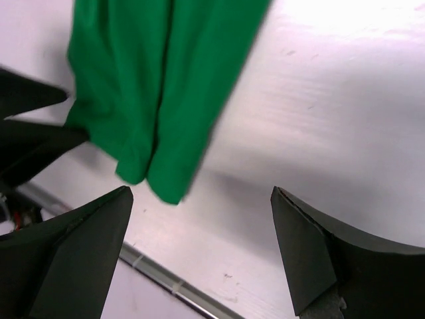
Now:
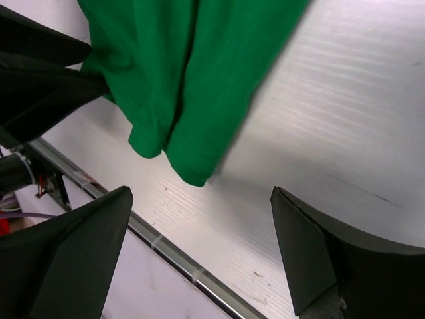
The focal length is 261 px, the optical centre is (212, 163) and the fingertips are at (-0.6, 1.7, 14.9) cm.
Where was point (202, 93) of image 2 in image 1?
[172, 133]
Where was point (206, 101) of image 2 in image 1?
[176, 138]
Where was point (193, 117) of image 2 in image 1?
[166, 150]
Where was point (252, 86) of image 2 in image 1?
[208, 125]
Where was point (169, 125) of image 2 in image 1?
[148, 156]
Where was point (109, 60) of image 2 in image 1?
[91, 109]
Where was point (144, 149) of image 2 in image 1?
[129, 177]
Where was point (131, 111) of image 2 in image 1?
[114, 148]
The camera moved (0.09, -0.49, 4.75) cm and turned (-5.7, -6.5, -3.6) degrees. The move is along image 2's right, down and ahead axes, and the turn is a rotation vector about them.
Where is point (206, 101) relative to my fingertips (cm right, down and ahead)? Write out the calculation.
Match in image 1: (176, 138)
Lens distortion: small
Without the rotation = (176, 138) rotated by (5.7, 6.5, 3.6) degrees = (208, 110)
Disparity in y = 110 − 101 = 9 px, too small to triangulate
Estimated depth ≈ 15.7 cm
Right of the camera = (x − centre x) × depth / focal length = (206 − 212) × 15.7 / 261 = -0.4 cm
Down from the camera = (y − centre y) × depth / focal length = (101 − 163) × 15.7 / 261 = -3.7 cm
Offset = (right, down, depth) − fingertips = (-0.4, -3.7, 15.7) − (-0.6, 1.7, 14.9) = (0.2, -5.4, 0.8) cm
Would closing now pinch that exact spot? no
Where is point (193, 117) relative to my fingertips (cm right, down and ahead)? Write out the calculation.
Match in image 1: (166, 150)
Lens distortion: small
Without the rotation = (166, 150) rotated by (5.7, 6.5, 3.6) degrees = (197, 122)
Disparity in y = 122 − 117 = 5 px, too small to triangulate
Estimated depth ≈ 16.7 cm
Right of the camera = (x − centre x) × depth / focal length = (193 − 212) × 16.7 / 261 = -1.2 cm
Down from the camera = (y − centre y) × depth / focal length = (117 − 163) × 16.7 / 261 = -2.9 cm
Offset = (right, down, depth) − fingertips = (-1.2, -2.9, 16.7) − (-0.6, 1.7, 14.9) = (-0.6, -4.6, 1.8) cm
Would closing now pinch that exact spot? no
